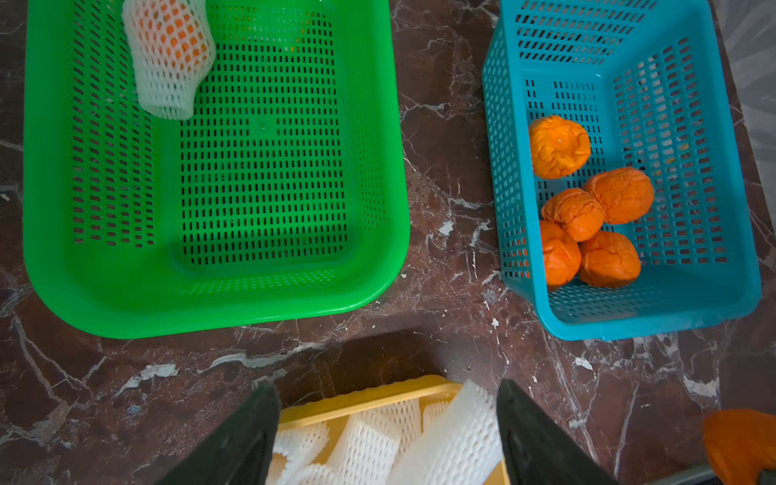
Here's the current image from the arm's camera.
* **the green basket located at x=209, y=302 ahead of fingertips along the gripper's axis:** 10.4cm
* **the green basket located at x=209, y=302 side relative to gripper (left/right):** left
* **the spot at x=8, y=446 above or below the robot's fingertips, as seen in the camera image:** below
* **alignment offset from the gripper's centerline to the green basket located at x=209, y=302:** 13.6cm left, 4.5cm down
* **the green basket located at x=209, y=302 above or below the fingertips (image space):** above
